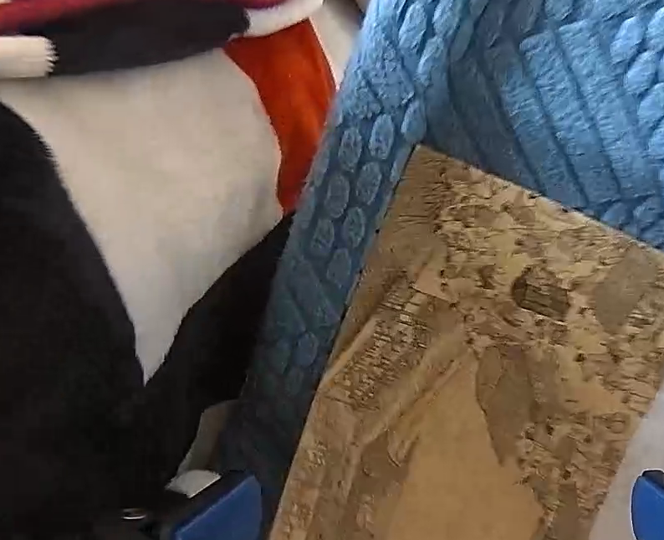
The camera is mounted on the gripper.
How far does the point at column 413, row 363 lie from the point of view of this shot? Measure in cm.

Close to 22.5 cm.

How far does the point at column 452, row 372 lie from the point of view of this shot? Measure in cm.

Close to 22.5 cm.

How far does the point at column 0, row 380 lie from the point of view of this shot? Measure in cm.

Close to 12.3 cm.

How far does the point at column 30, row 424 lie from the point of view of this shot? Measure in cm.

Close to 12.9 cm.

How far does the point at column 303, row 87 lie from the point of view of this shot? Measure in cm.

Close to 27.3 cm.

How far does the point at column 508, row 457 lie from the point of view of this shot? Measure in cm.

Close to 22.9 cm.

